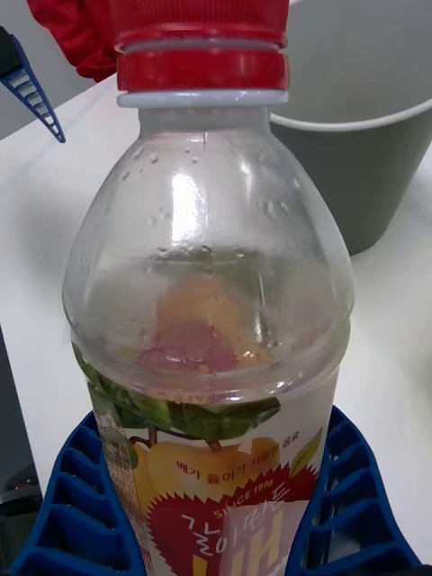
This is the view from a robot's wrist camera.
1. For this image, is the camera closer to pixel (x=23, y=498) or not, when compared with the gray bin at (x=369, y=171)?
No.
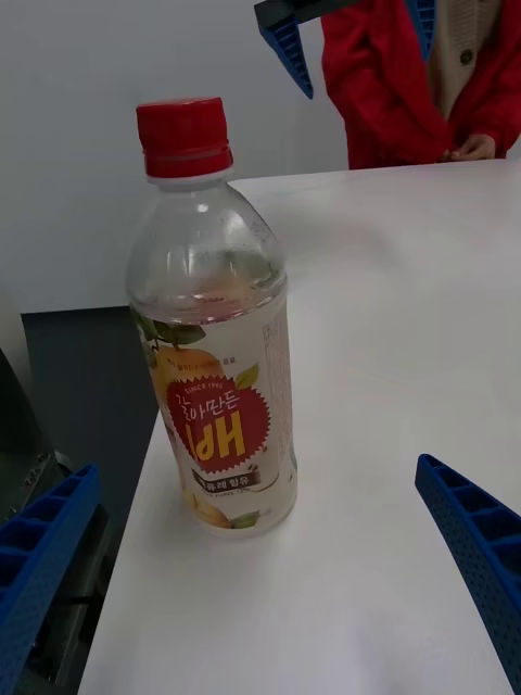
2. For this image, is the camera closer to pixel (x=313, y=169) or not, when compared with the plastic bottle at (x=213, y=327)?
No.
